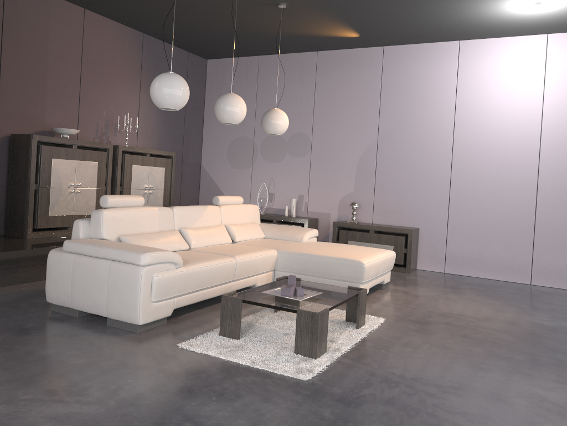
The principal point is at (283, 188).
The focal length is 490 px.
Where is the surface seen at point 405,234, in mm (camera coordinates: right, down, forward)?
(1614, 602, 6482)

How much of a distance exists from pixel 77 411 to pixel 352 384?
53.0 inches

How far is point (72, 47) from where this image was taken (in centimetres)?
585

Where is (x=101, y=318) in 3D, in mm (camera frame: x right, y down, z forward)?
(-1289, 919, 3476)

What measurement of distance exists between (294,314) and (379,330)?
0.67m

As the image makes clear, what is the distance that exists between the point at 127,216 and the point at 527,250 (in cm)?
467

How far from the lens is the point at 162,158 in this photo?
675 centimetres

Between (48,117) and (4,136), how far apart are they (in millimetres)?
573

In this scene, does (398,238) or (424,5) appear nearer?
(424,5)

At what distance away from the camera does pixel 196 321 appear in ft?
11.6

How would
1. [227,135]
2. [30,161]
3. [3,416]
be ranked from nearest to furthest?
[3,416], [30,161], [227,135]

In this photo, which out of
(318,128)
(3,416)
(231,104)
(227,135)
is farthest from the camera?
(227,135)

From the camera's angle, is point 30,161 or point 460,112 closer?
point 30,161

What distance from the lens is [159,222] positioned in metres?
4.22

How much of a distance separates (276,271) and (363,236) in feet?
6.57

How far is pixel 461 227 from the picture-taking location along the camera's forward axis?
626cm

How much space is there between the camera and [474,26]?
18.9 ft

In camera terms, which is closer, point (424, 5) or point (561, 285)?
point (424, 5)

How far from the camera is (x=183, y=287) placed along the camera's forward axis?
3510mm

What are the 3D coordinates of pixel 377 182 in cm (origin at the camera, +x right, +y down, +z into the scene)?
(130, -8, 678)

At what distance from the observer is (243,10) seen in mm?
5695

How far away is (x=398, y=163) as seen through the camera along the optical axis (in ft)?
21.8

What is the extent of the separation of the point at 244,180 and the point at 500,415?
5.82 metres
